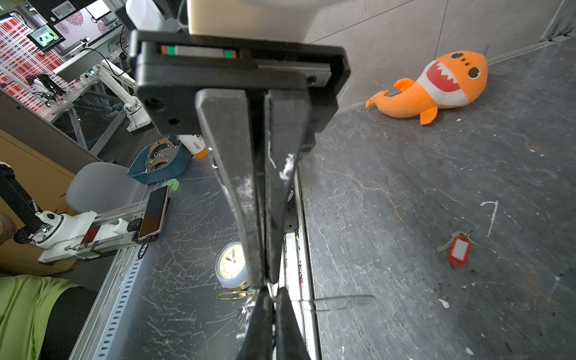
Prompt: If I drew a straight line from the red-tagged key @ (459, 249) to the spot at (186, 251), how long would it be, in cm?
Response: 56.6

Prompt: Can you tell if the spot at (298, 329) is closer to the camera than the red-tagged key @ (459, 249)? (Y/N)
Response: Y

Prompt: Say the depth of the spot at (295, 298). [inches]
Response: 14.7

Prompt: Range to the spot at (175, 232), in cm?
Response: 57.3

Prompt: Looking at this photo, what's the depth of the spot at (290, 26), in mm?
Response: 83

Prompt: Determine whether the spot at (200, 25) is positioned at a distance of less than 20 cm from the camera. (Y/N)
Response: Y

